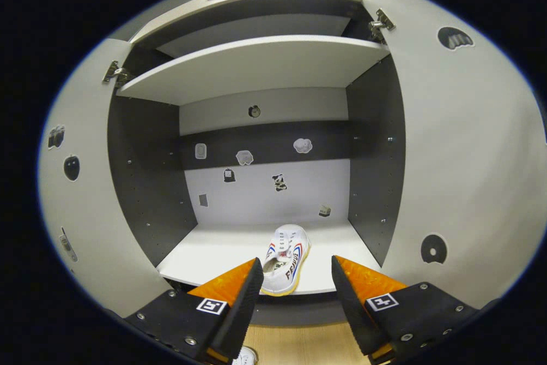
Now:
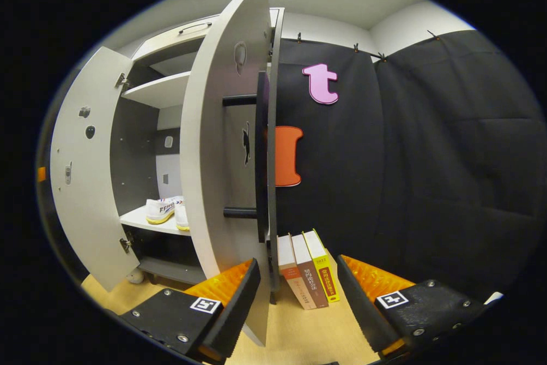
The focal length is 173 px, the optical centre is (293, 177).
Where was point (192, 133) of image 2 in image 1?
moved
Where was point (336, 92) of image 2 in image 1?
hidden
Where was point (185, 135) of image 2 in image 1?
moved
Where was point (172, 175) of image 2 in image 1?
[213, 195]
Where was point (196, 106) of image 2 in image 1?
moved
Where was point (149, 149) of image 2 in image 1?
[174, 164]
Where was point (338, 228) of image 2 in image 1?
hidden
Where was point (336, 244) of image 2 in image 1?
hidden
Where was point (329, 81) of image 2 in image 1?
hidden
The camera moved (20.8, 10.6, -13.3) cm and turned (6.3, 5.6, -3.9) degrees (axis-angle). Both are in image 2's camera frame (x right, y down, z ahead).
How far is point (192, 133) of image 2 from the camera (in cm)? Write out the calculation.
Same point in image 1: it moved, so can't triangulate
Estimated depth ≈ 9.8 cm
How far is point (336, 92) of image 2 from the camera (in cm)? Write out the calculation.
Same point in image 1: hidden, so can't triangulate
Estimated depth ≈ 81.2 cm
